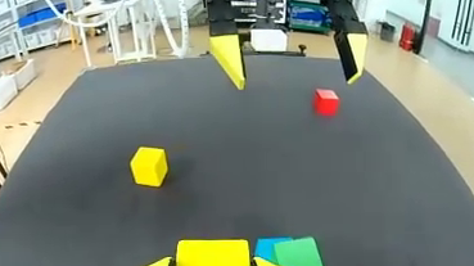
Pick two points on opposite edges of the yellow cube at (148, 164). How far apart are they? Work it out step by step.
True size ~ 4.3 cm
Edge pixels: (147, 186), (150, 147)
Size in the image = sqrt((150 - 147)**2 + (186 - 147)**2) = 39 px
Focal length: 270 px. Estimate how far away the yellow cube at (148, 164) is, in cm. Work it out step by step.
Depth = focal length * true size / size in the image = 270 * 4.3 / 39 = 29.8 cm
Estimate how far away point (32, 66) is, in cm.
247.8
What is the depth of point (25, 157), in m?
0.338
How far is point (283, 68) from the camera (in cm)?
53.2
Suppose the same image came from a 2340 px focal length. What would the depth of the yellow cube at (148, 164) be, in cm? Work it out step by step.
Depth = focal length * true size / size in the image = 2340 * 4.3 / 39 = 258.0 cm
